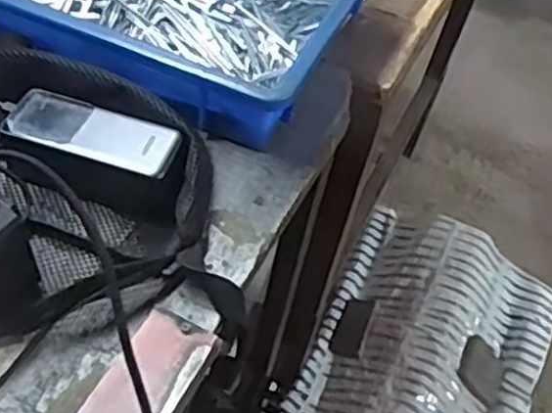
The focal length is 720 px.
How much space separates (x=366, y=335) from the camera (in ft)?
3.702

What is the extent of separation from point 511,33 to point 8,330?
1545mm

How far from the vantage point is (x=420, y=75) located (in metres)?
1.270

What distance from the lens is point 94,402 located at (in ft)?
1.491

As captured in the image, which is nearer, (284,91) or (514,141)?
(284,91)

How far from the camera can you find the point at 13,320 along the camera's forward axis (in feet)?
1.562

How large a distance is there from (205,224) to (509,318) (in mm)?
783

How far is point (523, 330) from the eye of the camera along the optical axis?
1181mm

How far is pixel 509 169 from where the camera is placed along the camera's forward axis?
1.493 metres

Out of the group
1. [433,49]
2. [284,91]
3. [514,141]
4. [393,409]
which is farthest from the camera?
[514,141]

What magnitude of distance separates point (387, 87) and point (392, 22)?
100mm

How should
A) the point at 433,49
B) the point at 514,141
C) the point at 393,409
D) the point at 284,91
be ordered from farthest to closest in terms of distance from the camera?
the point at 514,141 → the point at 433,49 → the point at 393,409 → the point at 284,91

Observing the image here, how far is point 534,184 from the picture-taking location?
1471 millimetres

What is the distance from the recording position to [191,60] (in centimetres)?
61.9

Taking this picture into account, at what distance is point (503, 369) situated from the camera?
3.719 ft

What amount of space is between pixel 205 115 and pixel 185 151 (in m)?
0.060

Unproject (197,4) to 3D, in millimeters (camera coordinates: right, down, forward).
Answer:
(-76, -194, 670)

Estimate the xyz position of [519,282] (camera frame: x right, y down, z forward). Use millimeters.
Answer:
(395, 118, 1223)

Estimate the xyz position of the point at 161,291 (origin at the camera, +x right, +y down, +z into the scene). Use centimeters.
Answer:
(-8.0, 5.7, 51.1)

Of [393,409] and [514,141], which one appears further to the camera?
[514,141]

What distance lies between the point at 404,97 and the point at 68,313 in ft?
2.913

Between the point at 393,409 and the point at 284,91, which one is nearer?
the point at 284,91

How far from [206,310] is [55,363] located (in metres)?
0.103
